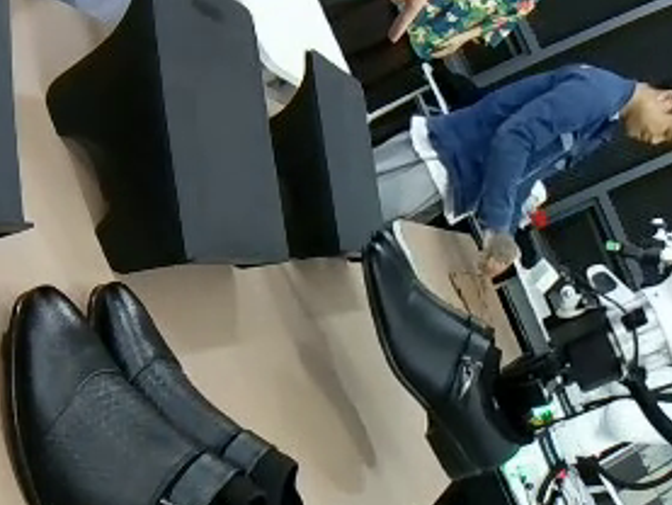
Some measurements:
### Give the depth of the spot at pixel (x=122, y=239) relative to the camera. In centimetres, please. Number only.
64.3

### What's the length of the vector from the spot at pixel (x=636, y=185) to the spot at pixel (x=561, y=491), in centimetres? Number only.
276.4

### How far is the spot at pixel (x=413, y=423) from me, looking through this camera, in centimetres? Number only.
116.9

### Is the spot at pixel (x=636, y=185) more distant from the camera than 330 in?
No

